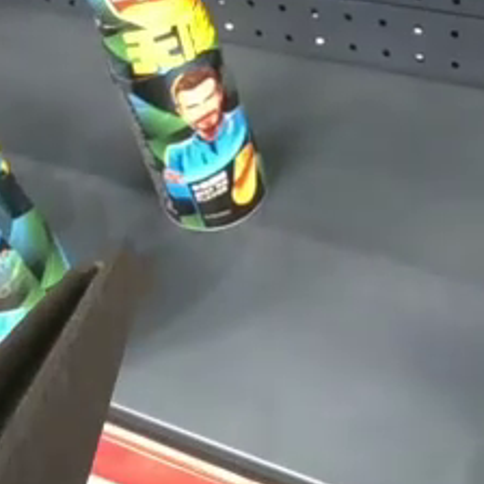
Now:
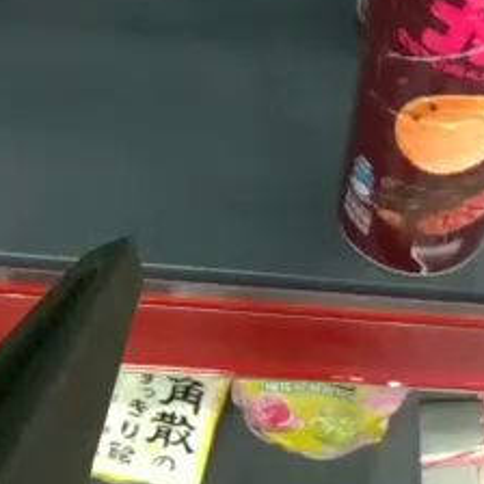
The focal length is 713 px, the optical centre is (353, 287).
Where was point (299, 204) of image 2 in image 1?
out of view
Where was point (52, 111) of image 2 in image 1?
[423, 362]
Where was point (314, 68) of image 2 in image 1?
out of view
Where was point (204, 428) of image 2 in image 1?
out of view
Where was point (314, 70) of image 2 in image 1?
out of view
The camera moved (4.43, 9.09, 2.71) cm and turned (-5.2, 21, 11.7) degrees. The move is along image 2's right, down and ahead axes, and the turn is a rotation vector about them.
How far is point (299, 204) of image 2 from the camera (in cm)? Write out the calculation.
Same point in image 1: out of view, so can't triangulate
Estimated depth ≈ 30.6 cm
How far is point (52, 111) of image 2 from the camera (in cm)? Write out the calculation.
Same point in image 1: (423, 362)
Lens distortion: small
Without the rotation = (423, 362) rotated by (5.2, -21, -11.7) degrees = (166, 309)
Shift in y = 309 - 111 = 198 px
Pixels from centre = 309 - 287 = 22 px
Depth = (focal length × move down - pixels from centre × move ahead) / shift = (713 × 9.09 - 22 × 2.71) / 198 = (6481.17 - 59.62) / 198 = 6421.55 / 198 = 32.4 cm
